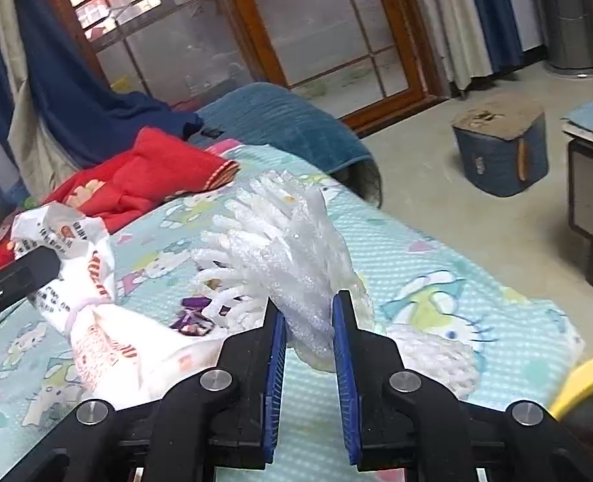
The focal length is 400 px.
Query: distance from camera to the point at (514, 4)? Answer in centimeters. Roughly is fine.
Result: 172
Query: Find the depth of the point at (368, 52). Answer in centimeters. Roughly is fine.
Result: 197
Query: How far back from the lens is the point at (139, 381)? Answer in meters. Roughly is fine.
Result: 0.14
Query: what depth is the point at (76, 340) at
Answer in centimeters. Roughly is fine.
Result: 16
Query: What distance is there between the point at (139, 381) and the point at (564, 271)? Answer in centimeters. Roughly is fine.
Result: 106
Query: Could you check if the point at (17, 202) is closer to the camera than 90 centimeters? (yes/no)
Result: No.
